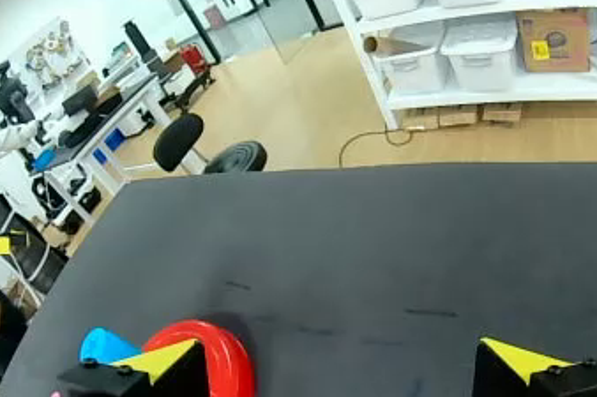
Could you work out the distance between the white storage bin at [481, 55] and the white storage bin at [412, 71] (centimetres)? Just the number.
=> 32.4
